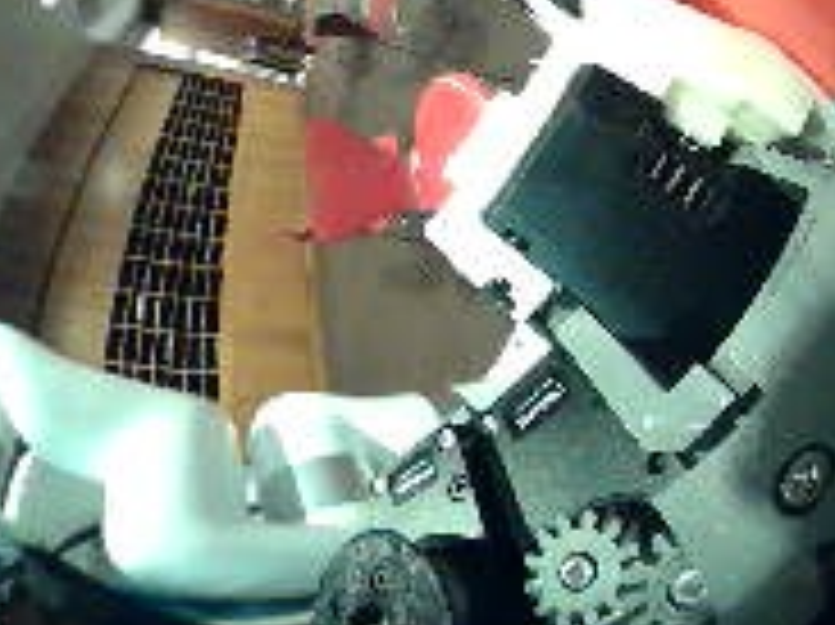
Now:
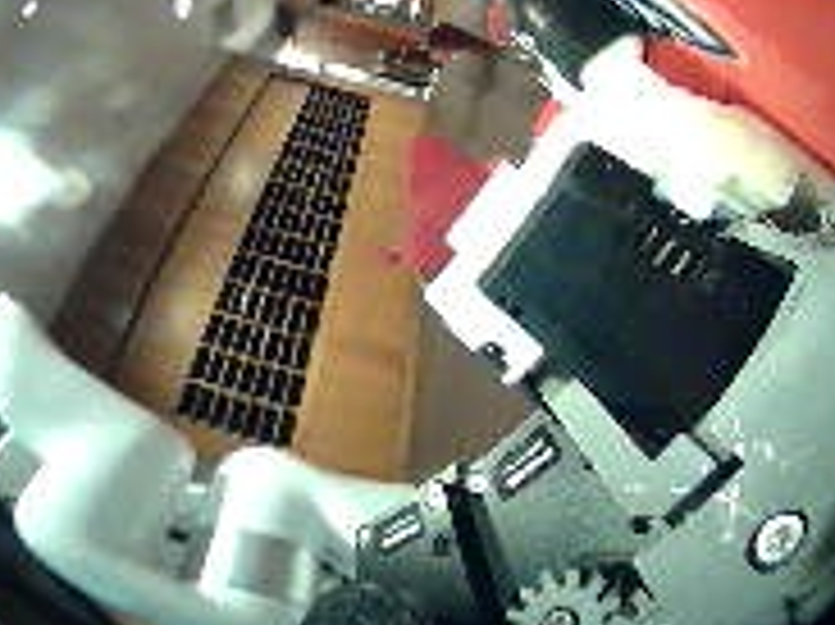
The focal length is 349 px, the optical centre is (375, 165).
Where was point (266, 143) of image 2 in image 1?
[139, 139]
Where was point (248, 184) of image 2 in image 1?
[124, 184]
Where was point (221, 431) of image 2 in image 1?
hidden
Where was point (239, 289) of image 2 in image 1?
[133, 296]
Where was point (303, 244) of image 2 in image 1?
[191, 240]
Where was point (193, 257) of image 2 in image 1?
[80, 268]
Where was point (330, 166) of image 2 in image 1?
[209, 158]
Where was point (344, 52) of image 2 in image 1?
[213, 39]
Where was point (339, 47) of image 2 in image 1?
[208, 34]
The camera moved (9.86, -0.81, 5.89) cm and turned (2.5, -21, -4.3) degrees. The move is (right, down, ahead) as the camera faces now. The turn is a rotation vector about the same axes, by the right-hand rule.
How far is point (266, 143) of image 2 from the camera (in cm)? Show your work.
In image 1: (139, 139)
Lens distortion: too large to triangulate
Depth by eye ≈ 357.3 cm
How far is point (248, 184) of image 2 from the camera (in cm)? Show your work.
In image 1: (124, 184)
Lens distortion: too large to triangulate
Depth by eye ≈ 322.3 cm
